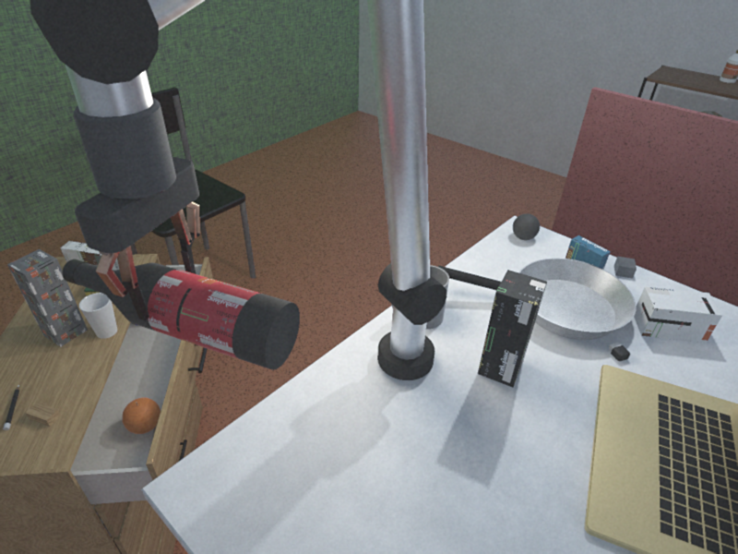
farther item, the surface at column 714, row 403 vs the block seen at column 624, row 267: The block seen at column 624, row 267.
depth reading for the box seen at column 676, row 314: 0.979 m.
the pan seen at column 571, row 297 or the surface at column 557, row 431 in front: The surface at column 557, row 431.
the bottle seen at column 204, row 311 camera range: 0.543 m.
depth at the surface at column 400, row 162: 0.659 m.
